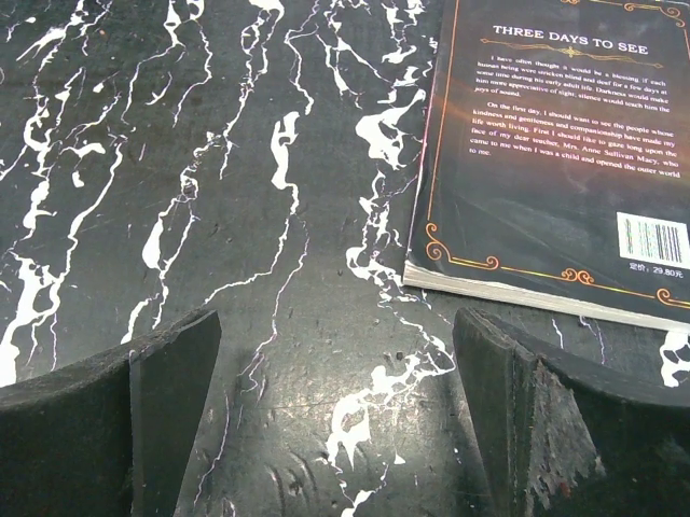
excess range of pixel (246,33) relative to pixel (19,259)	6.5 centimeters
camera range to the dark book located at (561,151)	20.6 centimeters
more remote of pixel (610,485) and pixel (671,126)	Pixel (671,126)
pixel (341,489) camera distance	15.7 centimeters
